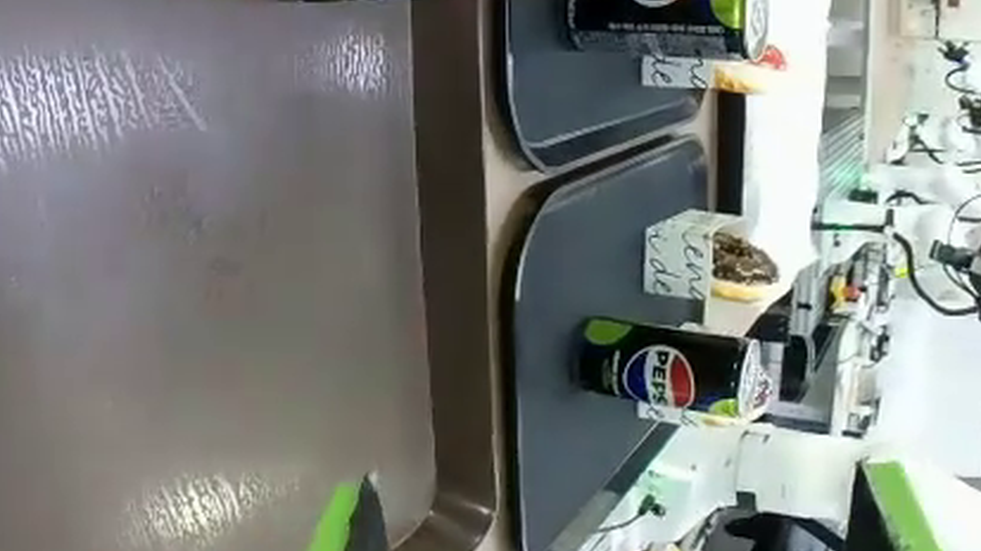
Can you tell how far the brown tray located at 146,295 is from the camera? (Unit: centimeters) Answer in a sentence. The range from the camera to the brown tray located at 146,295 is 25.5 cm.
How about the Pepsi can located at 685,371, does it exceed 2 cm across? Yes
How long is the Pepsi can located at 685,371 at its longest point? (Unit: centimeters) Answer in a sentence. The longest visible dimension of the Pepsi can located at 685,371 is 11.7 cm.
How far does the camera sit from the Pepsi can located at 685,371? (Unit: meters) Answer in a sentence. The Pepsi can located at 685,371 has a depth from the camera of 0.523 m.
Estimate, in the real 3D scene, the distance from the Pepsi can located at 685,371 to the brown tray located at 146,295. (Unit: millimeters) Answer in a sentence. The real-world distance between the Pepsi can located at 685,371 and the brown tray located at 146,295 is approximately 345 mm.
